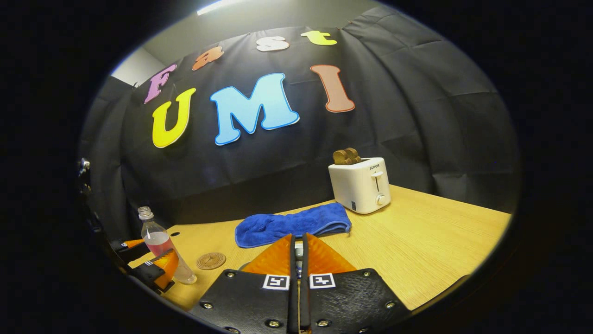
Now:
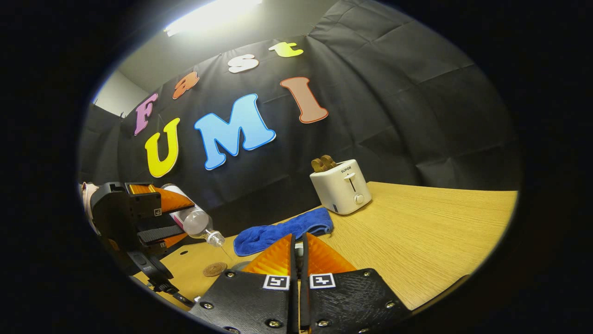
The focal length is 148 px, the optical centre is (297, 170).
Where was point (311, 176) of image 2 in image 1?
[330, 168]
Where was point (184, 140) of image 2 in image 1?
[197, 111]
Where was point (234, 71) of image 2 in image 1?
[262, 49]
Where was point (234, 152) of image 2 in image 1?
[250, 129]
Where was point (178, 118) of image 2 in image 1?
[193, 89]
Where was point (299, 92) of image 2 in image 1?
[328, 80]
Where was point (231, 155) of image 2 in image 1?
[246, 132]
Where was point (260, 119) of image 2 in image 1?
[285, 99]
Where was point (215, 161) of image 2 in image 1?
[227, 136]
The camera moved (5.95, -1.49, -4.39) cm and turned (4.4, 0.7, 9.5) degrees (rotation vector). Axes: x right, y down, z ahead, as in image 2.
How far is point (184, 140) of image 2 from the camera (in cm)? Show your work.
In image 1: (197, 111)
Lens distortion: too large to triangulate
Depth by eye ≈ 61.5 cm
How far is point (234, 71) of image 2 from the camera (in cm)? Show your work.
In image 1: (262, 49)
Lens distortion: too large to triangulate
Depth by eye ≈ 72.2 cm
